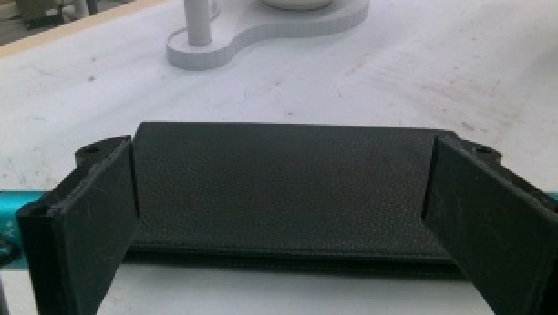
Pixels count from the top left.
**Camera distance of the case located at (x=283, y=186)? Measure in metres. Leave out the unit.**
0.204

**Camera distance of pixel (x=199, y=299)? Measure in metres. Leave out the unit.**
0.173

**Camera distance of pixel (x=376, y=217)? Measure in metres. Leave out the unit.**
0.191

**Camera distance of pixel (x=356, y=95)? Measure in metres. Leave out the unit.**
0.303

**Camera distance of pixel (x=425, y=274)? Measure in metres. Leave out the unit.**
0.189

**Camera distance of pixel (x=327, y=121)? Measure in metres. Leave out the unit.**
0.278

